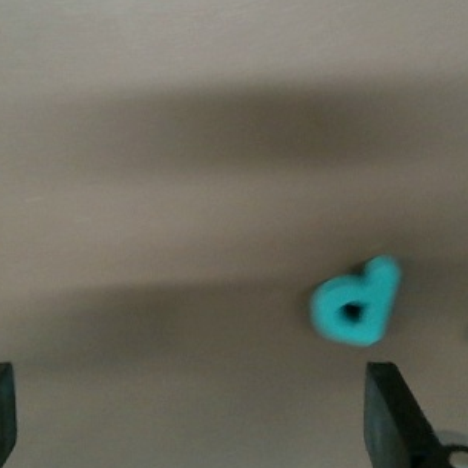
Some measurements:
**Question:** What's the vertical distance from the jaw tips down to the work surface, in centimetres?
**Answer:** about 5.5 cm

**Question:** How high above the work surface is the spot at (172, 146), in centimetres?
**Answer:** about 0.0 cm

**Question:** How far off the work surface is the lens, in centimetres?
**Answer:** about 20.3 cm

